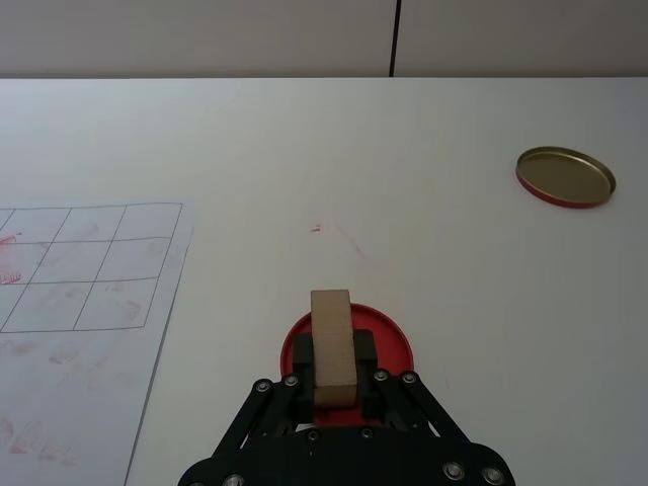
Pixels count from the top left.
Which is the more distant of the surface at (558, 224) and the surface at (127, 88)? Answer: the surface at (127, 88)
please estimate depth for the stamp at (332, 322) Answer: roughly 17.1 cm
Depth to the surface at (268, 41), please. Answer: roughly 38.5 cm
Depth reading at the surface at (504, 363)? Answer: roughly 19.8 cm
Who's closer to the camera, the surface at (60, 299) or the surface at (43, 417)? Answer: the surface at (43, 417)
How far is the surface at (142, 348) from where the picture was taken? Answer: roughly 20.8 cm
